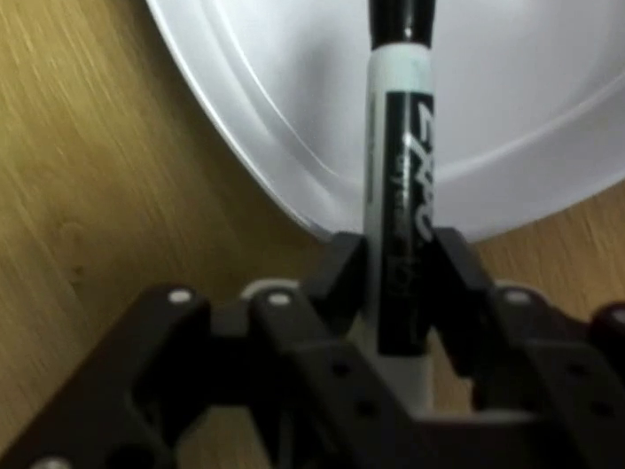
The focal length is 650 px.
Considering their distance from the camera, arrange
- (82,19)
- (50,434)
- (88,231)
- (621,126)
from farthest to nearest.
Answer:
(88,231) > (82,19) > (621,126) > (50,434)

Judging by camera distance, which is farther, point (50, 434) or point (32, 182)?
point (32, 182)

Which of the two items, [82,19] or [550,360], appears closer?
[550,360]

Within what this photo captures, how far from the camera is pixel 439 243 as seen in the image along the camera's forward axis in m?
0.159

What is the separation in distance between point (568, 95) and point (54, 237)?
217mm

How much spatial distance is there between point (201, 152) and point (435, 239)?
13.2 centimetres

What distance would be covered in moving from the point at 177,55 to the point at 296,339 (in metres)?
0.110

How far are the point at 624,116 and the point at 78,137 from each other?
0.207 m

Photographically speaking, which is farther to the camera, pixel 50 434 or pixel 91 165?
pixel 91 165

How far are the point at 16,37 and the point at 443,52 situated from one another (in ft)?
0.566

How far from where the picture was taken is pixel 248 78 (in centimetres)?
25.5

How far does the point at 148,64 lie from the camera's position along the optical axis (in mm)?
257

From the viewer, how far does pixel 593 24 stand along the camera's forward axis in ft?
0.806

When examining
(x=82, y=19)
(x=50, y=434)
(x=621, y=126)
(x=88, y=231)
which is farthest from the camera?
(x=88, y=231)

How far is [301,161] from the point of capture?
0.856ft

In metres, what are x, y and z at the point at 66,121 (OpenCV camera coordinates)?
(-0.104, -0.048, 0.264)

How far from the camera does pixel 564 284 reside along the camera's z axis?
10.56 inches

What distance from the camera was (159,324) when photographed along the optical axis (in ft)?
0.377

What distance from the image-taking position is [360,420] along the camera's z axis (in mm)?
91

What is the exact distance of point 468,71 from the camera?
0.252 meters

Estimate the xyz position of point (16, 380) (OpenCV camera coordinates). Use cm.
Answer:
(-13.8, 6.8, 29.5)

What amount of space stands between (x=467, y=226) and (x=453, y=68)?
0.075 meters

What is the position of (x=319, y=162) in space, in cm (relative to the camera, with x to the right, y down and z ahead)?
(0.3, -2.9, 26.2)
